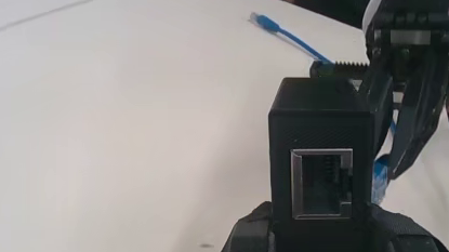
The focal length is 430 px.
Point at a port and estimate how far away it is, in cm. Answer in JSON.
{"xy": [320, 172], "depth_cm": 8.6}
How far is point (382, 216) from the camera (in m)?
0.087
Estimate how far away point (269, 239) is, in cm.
8.3
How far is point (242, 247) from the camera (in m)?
0.077
